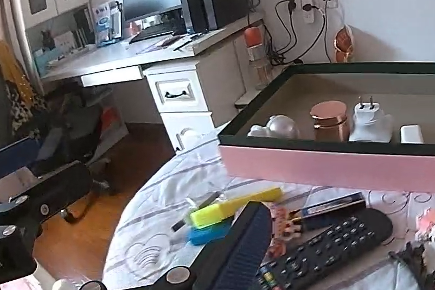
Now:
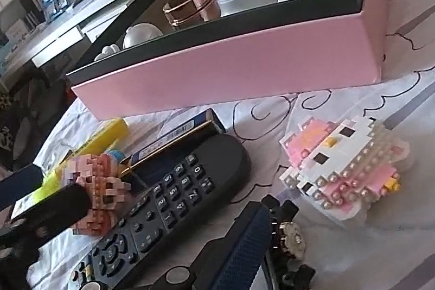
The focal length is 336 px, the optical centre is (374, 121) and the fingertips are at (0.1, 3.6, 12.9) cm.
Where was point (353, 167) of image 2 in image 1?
out of view
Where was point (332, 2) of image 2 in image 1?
out of view
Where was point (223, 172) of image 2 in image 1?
[380, 229]
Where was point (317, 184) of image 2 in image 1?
out of view
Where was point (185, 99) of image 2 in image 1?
[325, 181]
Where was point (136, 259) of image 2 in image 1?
[319, 270]
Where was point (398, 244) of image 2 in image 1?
out of view
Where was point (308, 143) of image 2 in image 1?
[432, 219]
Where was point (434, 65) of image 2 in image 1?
out of view
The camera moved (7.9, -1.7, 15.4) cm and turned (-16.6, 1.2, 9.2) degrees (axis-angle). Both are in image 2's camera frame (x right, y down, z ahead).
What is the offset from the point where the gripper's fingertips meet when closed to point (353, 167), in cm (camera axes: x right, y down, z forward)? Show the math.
Match in image 1: out of view, so can't triangulate
Depth ≈ 12.0 cm
Right of the camera = (x − centre x) × depth ÷ focal length = (353 − 374) × 12.0 ÷ 336 = -0.8 cm
Down from the camera = (y − centre y) × depth ÷ focal length = (167 − 121) × 12.0 ÷ 336 = 1.6 cm
Offset = (right, down, depth) − fingertips = (-0.8, 1.6, 12.0) − (0.1, 3.6, 12.9) = (-0.9, -2.0, -0.9) cm
Would the fingertips close on that exact spot? no
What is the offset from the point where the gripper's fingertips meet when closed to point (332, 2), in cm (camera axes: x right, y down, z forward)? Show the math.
Match in image 1: out of view, so can't triangulate
Depth ≈ 15.5 cm
Right of the camera ≈ -2.0 cm
Down from the camera ≈ -5.8 cm
Offset = (right, down, depth) − fingertips = (-2.0, -5.8, 15.5) − (0.1, 3.6, 12.9) = (-2.1, -9.4, 2.6) cm
Would the fingertips close on that exact spot? no
